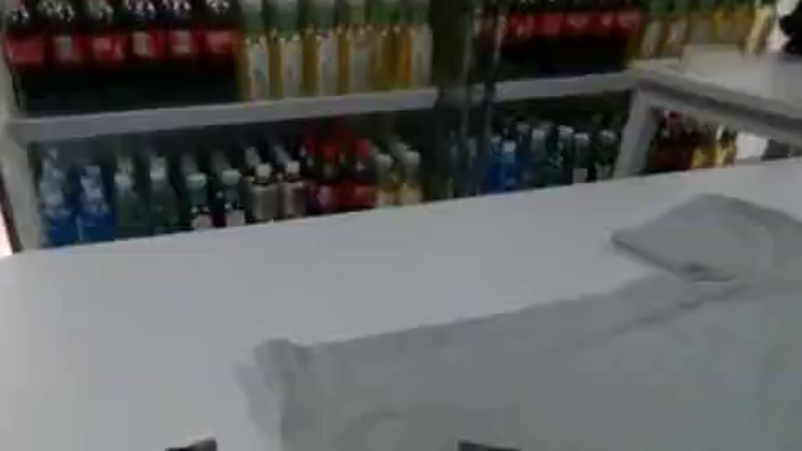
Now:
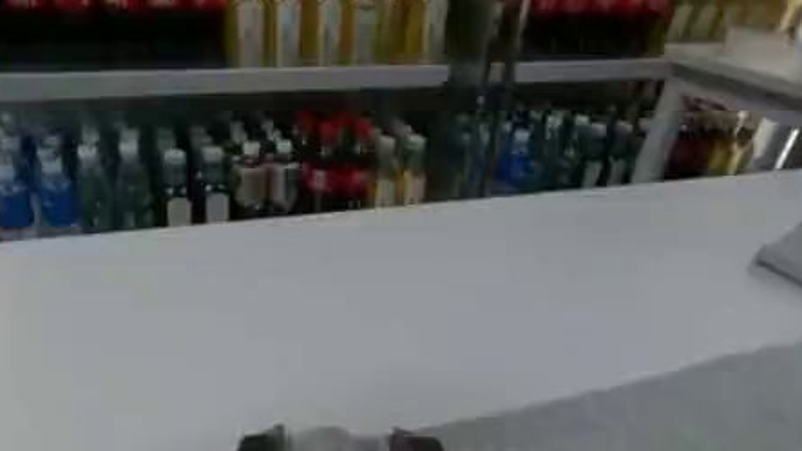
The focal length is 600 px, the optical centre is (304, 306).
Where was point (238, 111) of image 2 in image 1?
[251, 138]
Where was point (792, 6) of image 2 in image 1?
[760, 18]
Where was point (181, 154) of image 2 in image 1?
[203, 178]
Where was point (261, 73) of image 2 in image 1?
[270, 105]
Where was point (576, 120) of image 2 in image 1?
[560, 131]
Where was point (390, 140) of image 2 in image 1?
[387, 157]
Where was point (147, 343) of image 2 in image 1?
[174, 304]
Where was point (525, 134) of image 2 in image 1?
[513, 146]
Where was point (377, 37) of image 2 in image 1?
[371, 68]
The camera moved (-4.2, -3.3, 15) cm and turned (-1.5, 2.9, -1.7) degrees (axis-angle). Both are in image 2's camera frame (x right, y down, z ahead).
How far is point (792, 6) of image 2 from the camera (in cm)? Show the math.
In image 1: (760, 18)
Lens distortion: small
Corrected for the turn = (760, 18) rotated by (1.5, -2.9, 1.7) degrees = (727, 22)
Disparity in x = 727 - 792 = -65 px
Pixels from centre = 727 - 304 = 423 px
Depth = (focal length * move right - pixels from centre * move ahead) / disparity = (600 * (-4.2) - 423 * 15) / (-65) = (-2520 - 6345) / (-65) = -8865 / (-65) = 136.4 cm
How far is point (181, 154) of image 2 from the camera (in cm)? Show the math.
In image 1: (203, 178)
Lens distortion: small
Corrected for the turn = (203, 178) rotated by (1.5, -2.9, 1.7) degrees = (175, 157)
Disparity in x = 175 - 181 = -6 px, too small to triangulate
Depth ≈ 110.6 cm
